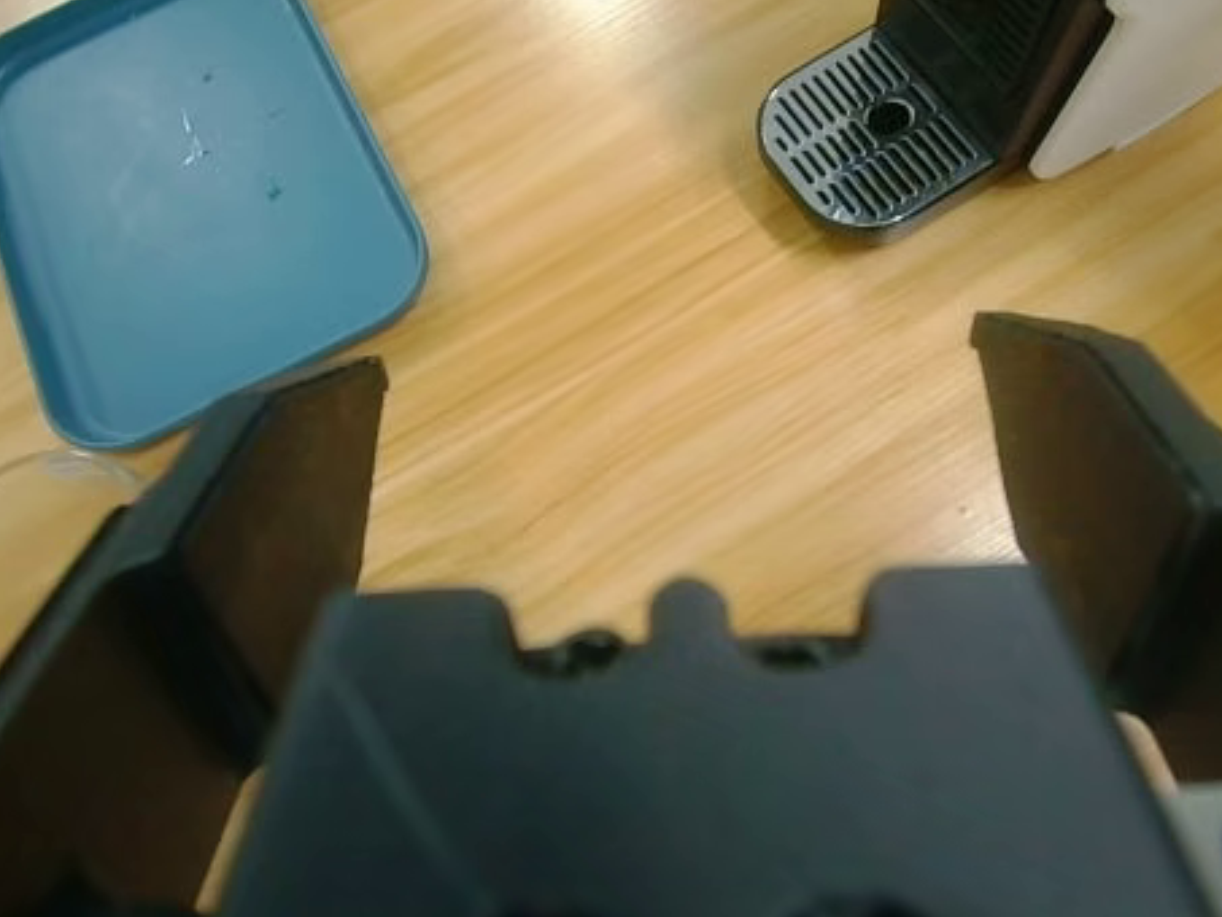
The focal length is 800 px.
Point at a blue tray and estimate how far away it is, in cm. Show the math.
Pixel: (200, 217)
Edge pixels: (4, 273), (355, 101)
Span in the image = √((355 - 4)² + (273 - 101)²) = 391 px
Actual span ≈ 17.0 cm
Depth = focal length · actual span / span in the image = 800 · 17.0 / 391 = 34.8 cm
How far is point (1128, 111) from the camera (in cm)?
31.5
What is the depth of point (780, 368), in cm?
32.6
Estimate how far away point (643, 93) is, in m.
0.368
